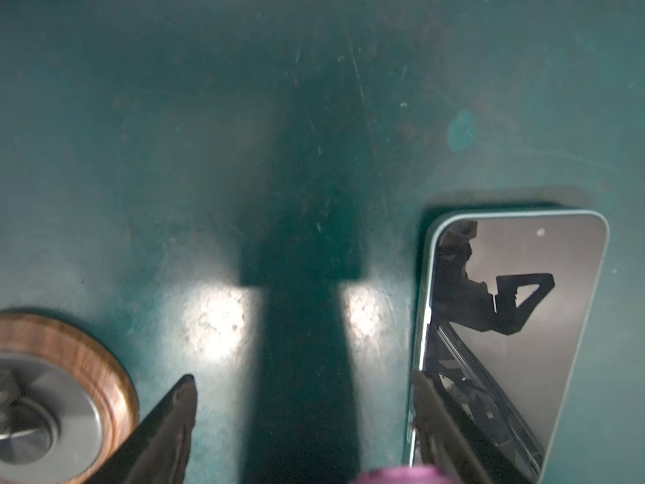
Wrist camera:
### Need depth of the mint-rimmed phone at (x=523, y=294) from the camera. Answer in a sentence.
From the viewpoint of this photo, the mint-rimmed phone at (x=523, y=294) is 0.136 meters away.

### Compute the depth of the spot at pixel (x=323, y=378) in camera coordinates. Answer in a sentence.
Looking through the camera, the spot at pixel (x=323, y=378) is about 0.143 meters away.

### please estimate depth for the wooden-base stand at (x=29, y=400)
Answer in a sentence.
Measured from the camera, the wooden-base stand at (x=29, y=400) is 0.118 meters away.

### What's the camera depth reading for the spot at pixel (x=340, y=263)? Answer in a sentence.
The range from the camera to the spot at pixel (x=340, y=263) is 0.127 meters.

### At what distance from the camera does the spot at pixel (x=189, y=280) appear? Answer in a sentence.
The distance from the camera to the spot at pixel (x=189, y=280) is 0.122 meters.

